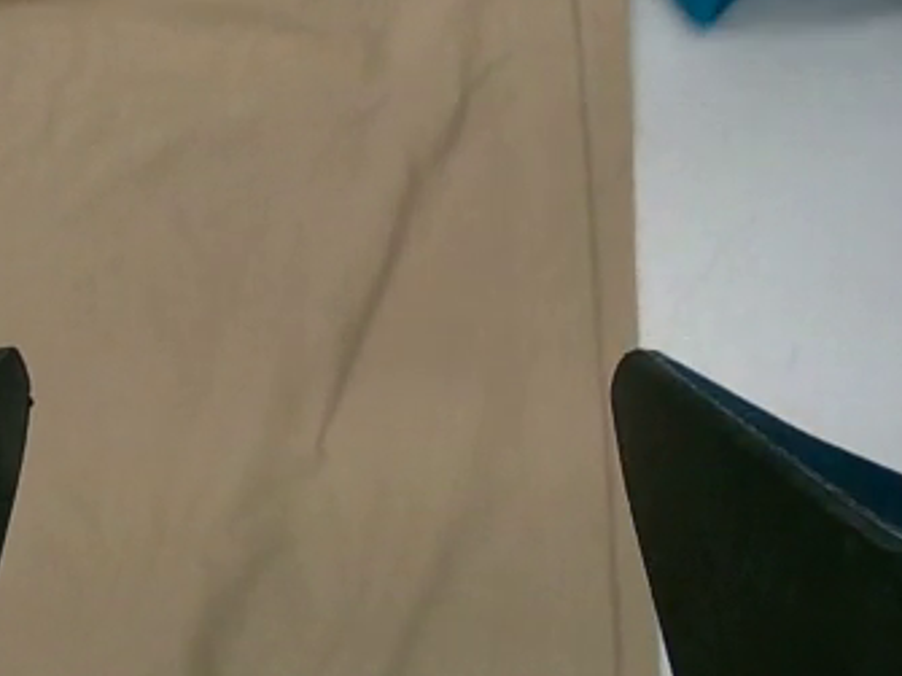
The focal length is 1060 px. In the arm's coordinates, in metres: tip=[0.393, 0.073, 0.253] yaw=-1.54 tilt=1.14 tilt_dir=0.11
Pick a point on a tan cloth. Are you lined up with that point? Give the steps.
Tan cloth: at (249, 130)
Spot straight below the gripper: (426, 466)
Error right in the picture ≈ -0.063 m
Error up in the picture ≈ 0.124 m
Picture right, in the arm's axes = (cos(yaw), sin(yaw)) = (cos(-1.54), sin(-1.54)) = (0.031, -1.000)
Picture up, in the arm's axes = (-sin(yaw), cos(yaw)) = (1.000, 0.031)
Move = error right * picture right + error up * picture up = -0.063 * (0.031, -1.000) + 0.124 * (1.000, 0.031) = (0.122, 0.067) m
Target = tip + move = (0.393, 0.073) + (0.122, 0.067) = (0.515, 0.140) m
Distance to move = sqrt(0.122^2 + 0.067^2) = 0.139 m
Lined up (within 0.02 m)? 0.139 >= 0.02, so no
